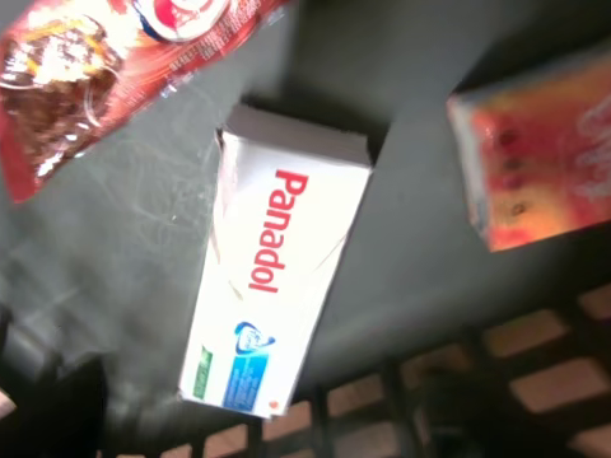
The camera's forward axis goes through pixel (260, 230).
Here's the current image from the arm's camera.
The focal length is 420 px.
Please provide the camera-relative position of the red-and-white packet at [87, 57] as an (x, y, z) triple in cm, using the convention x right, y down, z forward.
-5.4, -5.3, 12.8

